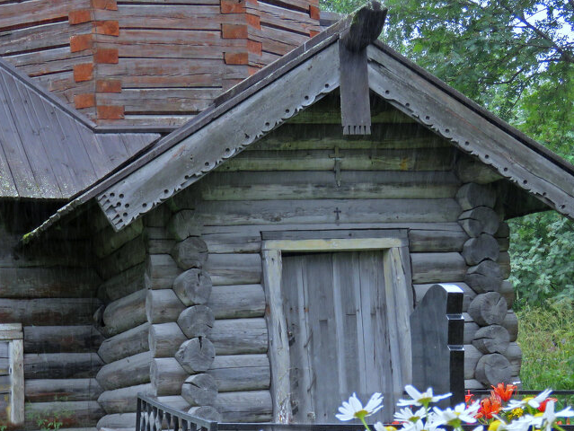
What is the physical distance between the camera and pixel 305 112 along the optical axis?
838 cm

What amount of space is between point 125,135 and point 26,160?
1.32 meters

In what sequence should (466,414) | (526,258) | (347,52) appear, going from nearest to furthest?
(466,414) < (347,52) < (526,258)

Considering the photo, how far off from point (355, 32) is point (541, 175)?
209 centimetres

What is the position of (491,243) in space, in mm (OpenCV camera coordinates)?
(1887, 265, 8624)

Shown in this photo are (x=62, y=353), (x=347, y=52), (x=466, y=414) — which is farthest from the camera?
(x=62, y=353)

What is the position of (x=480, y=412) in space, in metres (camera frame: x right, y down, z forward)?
(1.10, 1.12, 5.27)

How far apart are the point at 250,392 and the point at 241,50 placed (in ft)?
14.8

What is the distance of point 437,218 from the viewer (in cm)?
867

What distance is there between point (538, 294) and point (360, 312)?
1535 centimetres

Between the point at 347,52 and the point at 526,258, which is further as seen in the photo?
the point at 526,258

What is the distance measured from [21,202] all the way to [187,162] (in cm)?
267

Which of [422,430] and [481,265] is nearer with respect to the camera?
[422,430]

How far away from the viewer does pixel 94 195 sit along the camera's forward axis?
7.21 meters

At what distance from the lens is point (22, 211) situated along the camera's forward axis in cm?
936

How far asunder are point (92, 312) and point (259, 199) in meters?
2.54

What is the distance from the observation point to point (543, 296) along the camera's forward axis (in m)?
22.9

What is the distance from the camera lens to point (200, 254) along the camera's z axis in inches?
309

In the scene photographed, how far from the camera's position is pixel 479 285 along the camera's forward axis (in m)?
8.53

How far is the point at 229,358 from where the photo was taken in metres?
7.90

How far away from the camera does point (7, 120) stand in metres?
9.73

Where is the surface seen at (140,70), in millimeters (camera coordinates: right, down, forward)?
(-1666, -1647, 10510)

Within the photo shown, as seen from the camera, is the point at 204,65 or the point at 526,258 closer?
the point at 204,65
